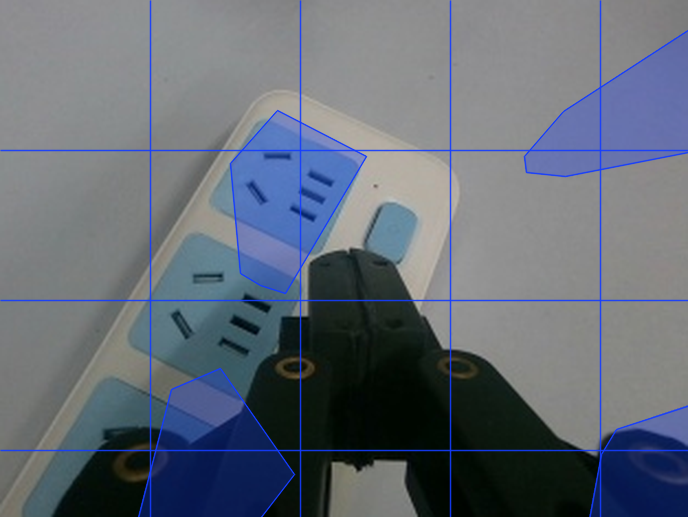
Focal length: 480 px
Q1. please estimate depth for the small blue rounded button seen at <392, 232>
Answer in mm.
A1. 138

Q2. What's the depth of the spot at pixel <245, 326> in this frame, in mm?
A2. 120

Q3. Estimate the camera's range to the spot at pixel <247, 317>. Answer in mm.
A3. 121

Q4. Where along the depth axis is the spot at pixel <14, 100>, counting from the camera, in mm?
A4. 158

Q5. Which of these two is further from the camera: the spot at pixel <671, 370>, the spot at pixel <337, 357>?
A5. spot at pixel <671, 370>

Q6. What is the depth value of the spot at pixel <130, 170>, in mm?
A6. 158

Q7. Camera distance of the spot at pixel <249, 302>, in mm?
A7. 122

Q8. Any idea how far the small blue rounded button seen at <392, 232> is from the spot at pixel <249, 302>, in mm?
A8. 45

